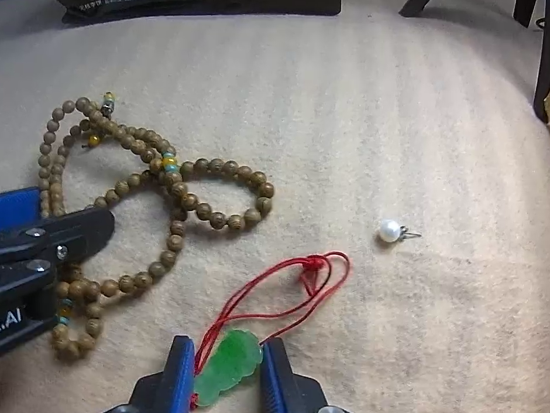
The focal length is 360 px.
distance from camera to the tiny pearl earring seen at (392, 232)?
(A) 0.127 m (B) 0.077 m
A
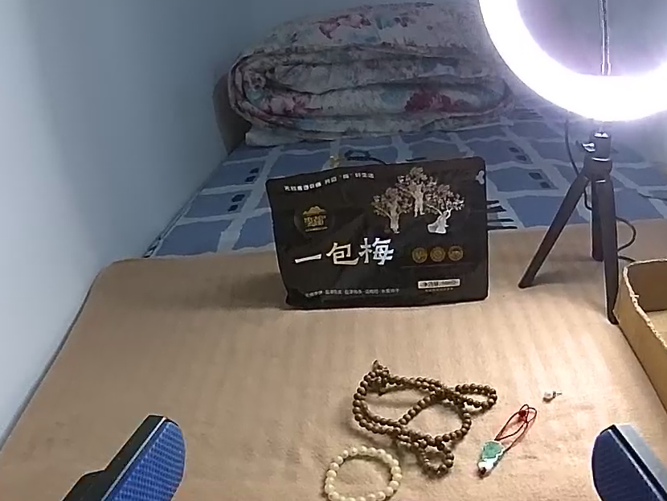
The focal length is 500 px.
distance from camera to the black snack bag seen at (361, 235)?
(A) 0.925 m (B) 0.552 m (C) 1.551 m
B
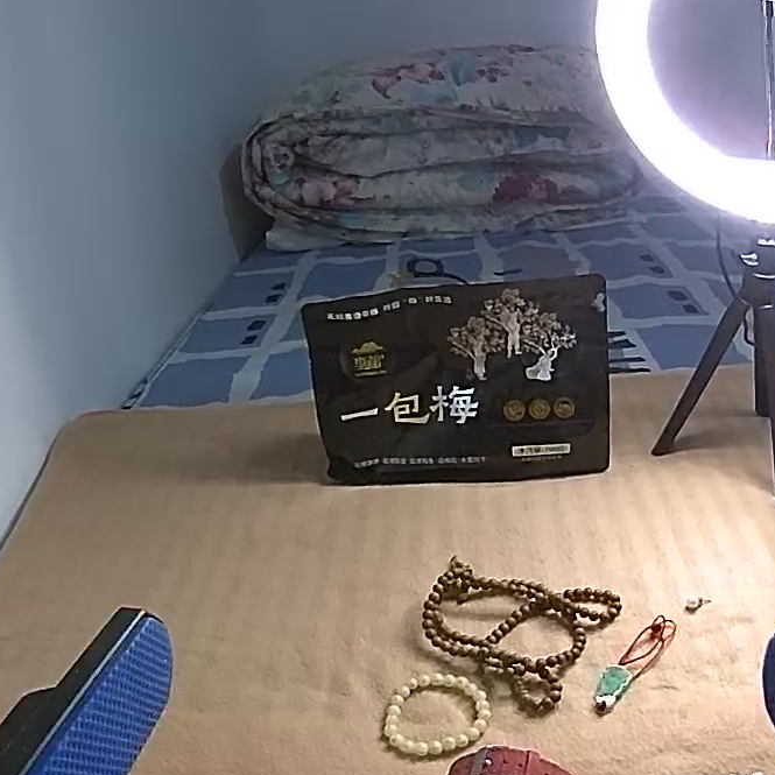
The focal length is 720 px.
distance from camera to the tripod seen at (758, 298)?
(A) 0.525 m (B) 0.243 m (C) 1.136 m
A
